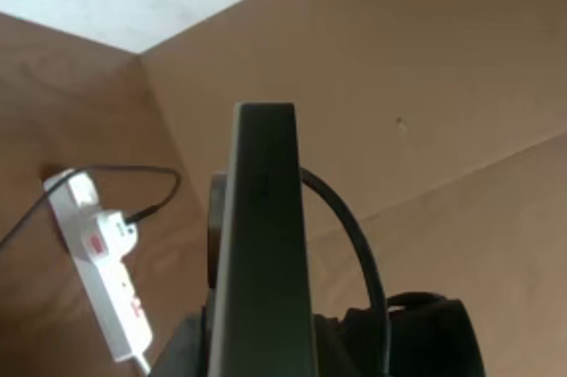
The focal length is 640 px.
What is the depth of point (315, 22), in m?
1.041
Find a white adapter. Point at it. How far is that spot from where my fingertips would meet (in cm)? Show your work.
Where the fingertips would meet: at (267, 350), depth ≈ 9.5 cm
White adapter: at (99, 237), depth ≈ 65.3 cm
Ahead = object depth - fingertip depth = 65.3 - 9.5 = 55.8 cm
Right of the fingertips ≈ -17.6 cm
Down from the fingertips ≈ 8.3 cm
Distance = √(ahead² + right² + down²) = √(55.8² + (-17.6)² + 8.3²) = 59.1 cm
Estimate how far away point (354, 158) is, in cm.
101.6
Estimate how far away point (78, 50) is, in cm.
90.2
